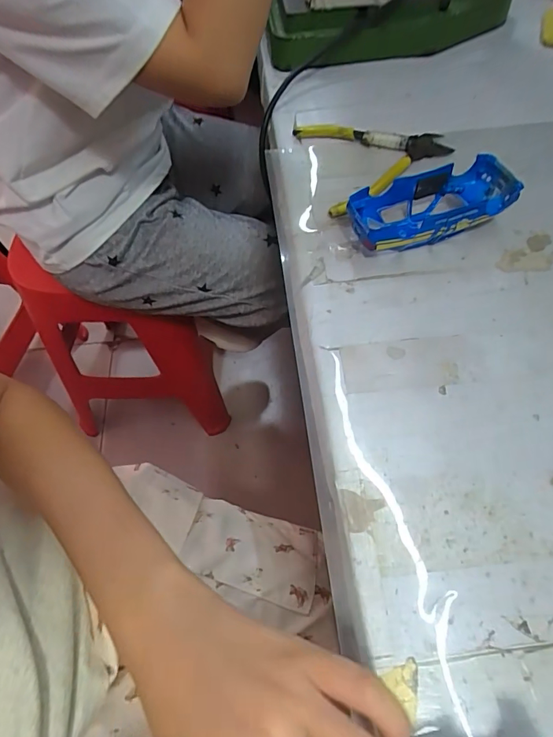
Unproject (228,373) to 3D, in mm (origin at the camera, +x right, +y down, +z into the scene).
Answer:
(-132, 15, 1188)

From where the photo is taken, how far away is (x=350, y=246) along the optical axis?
36.6 centimetres

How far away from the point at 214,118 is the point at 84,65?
33.2 cm

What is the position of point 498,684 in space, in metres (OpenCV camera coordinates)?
(0.107, 0.152, 0.210)

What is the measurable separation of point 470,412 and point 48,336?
76.7 centimetres

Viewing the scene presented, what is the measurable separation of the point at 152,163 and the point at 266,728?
2.163 ft

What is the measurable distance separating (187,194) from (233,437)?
0.588 metres

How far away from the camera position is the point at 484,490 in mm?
259

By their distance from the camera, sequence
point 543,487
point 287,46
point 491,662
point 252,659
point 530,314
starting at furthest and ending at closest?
point 287,46 > point 530,314 > point 543,487 > point 491,662 > point 252,659

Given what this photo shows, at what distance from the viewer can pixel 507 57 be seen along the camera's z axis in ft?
1.807

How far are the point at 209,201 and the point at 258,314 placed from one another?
0.654 feet

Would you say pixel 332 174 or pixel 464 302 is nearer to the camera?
pixel 464 302

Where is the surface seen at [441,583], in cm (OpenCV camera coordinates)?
(8.8, 11.5, 23.4)

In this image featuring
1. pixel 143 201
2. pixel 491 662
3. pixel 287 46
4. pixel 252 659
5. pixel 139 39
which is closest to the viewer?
pixel 252 659

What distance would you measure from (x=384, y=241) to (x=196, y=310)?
40.0cm

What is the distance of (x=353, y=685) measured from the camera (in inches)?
6.34

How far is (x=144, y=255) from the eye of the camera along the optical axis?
0.605 metres

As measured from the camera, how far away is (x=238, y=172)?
25.92 inches

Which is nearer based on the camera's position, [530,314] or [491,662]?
[491,662]

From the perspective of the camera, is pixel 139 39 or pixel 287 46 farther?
pixel 287 46

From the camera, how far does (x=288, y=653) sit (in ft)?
0.569

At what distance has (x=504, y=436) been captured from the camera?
0.908ft

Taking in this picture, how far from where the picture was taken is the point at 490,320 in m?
0.324
